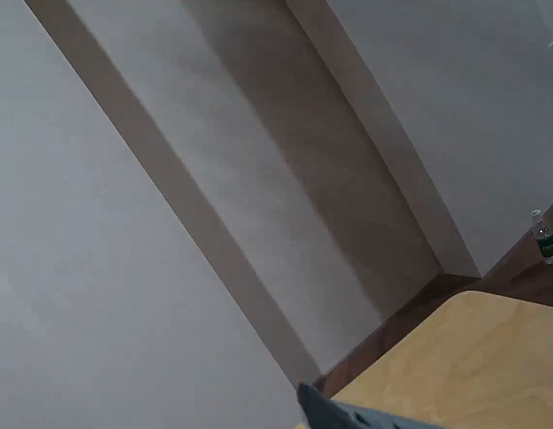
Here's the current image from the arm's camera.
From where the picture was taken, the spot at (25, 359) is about 1.30m away.
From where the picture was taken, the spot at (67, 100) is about 1.21m away.
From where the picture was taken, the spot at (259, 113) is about 1.67m away.
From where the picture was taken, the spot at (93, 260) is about 1.23m away.
